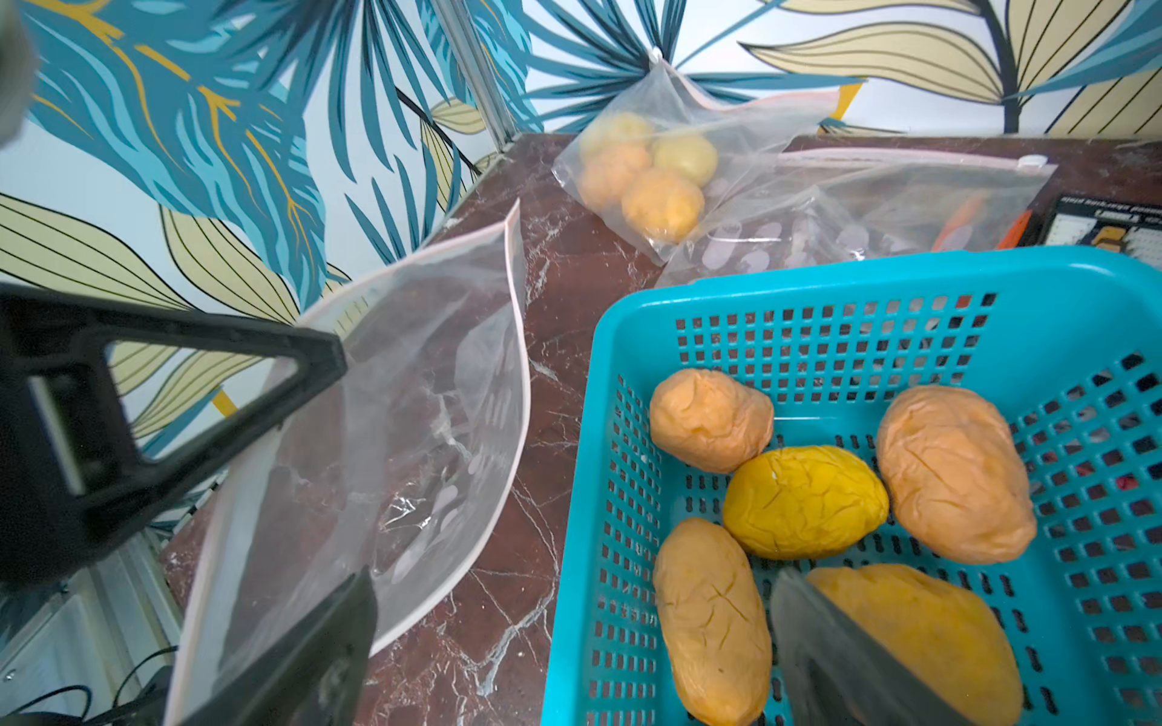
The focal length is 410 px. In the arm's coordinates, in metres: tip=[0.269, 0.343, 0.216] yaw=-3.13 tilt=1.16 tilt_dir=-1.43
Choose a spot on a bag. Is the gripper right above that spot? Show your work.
Bag: at (667, 152)
Going straight down, the gripper lands at: (669, 664)
Gap right in the image: about 0.067 m
Gap up in the image: about 0.419 m
Image right, in the arm's axes = (cos(yaw), sin(yaw)) = (cos(-3.13), sin(-3.13)) = (-1.000, -0.012)
Image up, in the arm's axes = (-sin(yaw), cos(yaw)) = (0.012, -1.000)
Move = gap right * image right + gap up * image up = 0.067 * (-1.000, -0.012) + 0.419 * (0.012, -1.000) = (-0.062, -0.420) m
Target = tip + move = (0.269, 0.343) + (-0.062, -0.420) = (0.207, -0.077) m
Distance to move = sqrt((-0.062)^2 + (-0.420)^2) = 0.425 m
Lined up (within 0.02 m)? 0.425 >= 0.02, so no
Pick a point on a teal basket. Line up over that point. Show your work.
Teal basket: at (1030, 326)
Going straight down, the gripper lands at: (669, 664)
Gap right in the image: about 0.215 m
Gap up in the image: about 0.128 m
Image right, in the arm's axes = (cos(yaw), sin(yaw)) = (cos(-3.13), sin(-3.13)) = (-1.000, -0.012)
Image up, in the arm's axes = (-sin(yaw), cos(yaw)) = (0.012, -1.000)
Move = gap right * image right + gap up * image up = 0.215 * (-1.000, -0.012) + 0.128 * (0.012, -1.000) = (-0.213, -0.131) m
Target = tip + move = (0.269, 0.343) + (-0.213, -0.131) = (0.056, 0.212) m
Distance to move = sqrt((-0.213)^2 + (-0.131)^2) = 0.250 m
Lined up already (within 0.02 m)? 0.250 >= 0.02, so no
